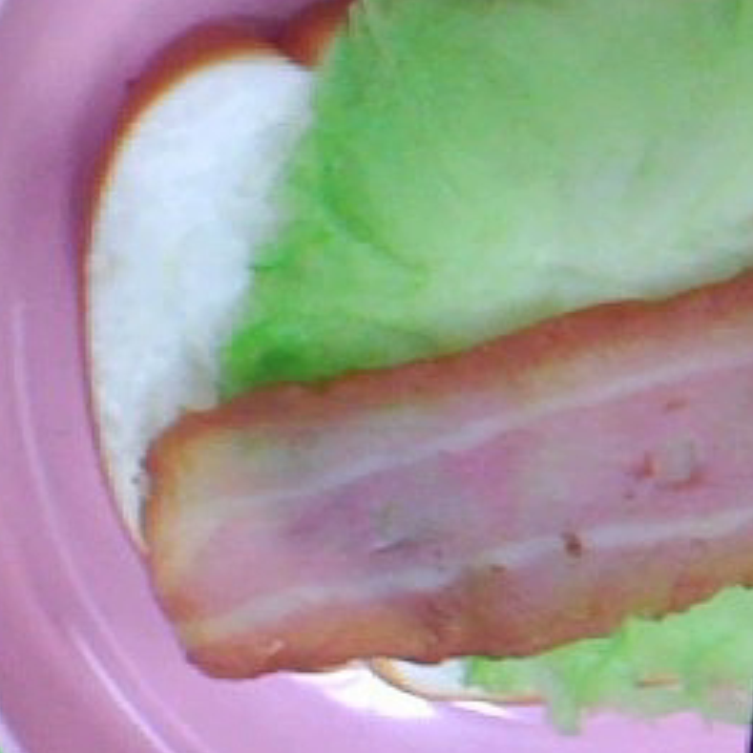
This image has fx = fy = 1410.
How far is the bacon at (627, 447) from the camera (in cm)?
19.2
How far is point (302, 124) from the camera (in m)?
0.186
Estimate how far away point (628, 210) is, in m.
0.186
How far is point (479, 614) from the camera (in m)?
0.193
